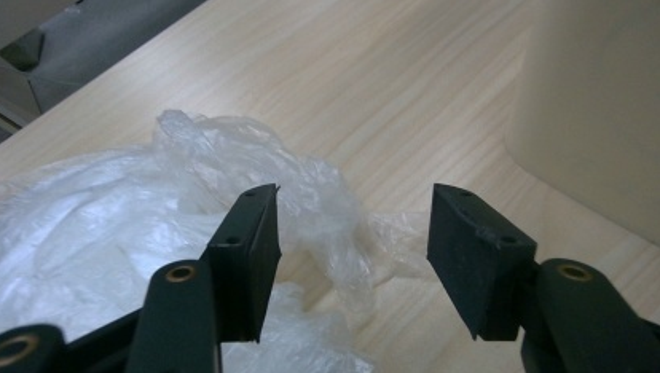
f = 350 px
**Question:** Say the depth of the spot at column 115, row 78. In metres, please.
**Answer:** 0.301

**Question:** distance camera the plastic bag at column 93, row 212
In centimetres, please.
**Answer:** 14.5

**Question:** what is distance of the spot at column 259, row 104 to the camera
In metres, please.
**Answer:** 0.243

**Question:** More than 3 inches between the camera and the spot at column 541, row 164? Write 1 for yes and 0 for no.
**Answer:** 1

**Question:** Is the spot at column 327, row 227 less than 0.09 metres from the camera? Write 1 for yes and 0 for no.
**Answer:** 0

